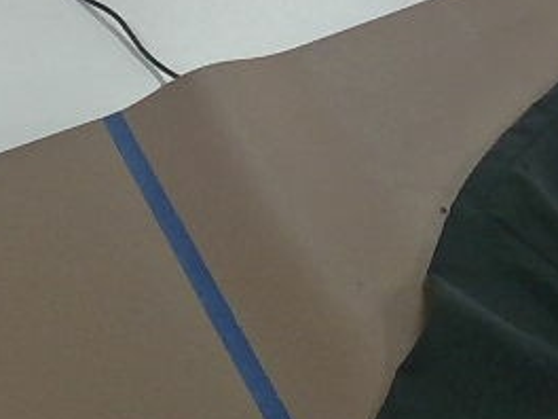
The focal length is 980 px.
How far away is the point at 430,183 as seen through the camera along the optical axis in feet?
1.59

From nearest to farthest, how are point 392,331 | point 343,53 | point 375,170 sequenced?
point 392,331 → point 375,170 → point 343,53

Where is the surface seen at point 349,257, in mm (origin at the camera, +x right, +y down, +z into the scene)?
(32, 22, 456)

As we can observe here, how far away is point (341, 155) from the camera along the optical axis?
0.49m

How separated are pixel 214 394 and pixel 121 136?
0.14 metres

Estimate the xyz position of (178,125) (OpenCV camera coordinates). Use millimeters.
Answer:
(-49, -41, 479)

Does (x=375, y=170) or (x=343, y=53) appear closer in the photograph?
(x=375, y=170)

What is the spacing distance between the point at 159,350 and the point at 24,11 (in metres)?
0.33

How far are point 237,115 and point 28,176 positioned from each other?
10.7 cm

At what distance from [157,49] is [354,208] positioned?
0.23m

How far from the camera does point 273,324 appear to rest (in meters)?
0.43

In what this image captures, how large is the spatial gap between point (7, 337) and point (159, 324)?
0.07m

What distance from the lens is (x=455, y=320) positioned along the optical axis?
434mm

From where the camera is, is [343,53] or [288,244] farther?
[343,53]

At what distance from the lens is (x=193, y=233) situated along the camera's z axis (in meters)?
0.45

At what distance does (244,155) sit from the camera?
476 mm

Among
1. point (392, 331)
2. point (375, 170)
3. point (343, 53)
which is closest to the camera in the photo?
point (392, 331)

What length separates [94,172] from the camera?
46.2cm

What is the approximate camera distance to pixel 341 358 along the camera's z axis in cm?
42.9

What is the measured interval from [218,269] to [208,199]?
0.04 metres

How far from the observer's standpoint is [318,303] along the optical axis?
0.44 metres

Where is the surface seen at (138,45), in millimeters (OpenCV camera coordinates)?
(-93, -109, 646)
